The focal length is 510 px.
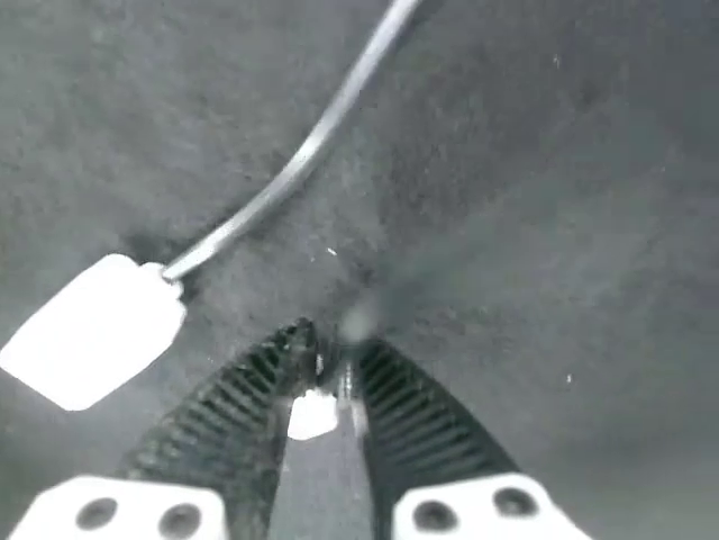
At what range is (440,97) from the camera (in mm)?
123

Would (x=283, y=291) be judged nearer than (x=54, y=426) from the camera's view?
Yes

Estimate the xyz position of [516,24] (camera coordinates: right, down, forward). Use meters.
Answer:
(0.036, -0.053, 0.114)

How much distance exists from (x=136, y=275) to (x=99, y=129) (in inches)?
1.64

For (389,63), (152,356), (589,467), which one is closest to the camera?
(389,63)

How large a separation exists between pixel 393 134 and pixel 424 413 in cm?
6.8

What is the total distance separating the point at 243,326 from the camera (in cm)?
16.3

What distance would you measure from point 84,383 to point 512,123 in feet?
0.461

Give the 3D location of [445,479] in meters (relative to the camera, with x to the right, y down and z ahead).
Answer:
(0.015, 0.035, 0.083)

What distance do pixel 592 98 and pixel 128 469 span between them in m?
0.123

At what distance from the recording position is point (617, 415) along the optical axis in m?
0.176

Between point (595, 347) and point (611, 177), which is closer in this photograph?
point (611, 177)

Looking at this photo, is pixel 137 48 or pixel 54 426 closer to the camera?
pixel 137 48

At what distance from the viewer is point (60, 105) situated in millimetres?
128

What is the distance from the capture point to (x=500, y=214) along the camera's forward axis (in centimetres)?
13.8

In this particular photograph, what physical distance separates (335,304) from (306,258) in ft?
0.060

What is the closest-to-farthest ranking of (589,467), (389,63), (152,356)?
1. (389,63)
2. (152,356)
3. (589,467)

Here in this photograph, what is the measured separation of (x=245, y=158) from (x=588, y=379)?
0.129 metres

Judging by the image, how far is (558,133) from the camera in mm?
126

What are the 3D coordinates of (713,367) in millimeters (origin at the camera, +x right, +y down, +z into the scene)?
(115, 33, 163)

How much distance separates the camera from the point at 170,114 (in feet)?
0.420

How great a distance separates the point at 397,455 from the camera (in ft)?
0.292

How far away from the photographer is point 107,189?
0.140 metres
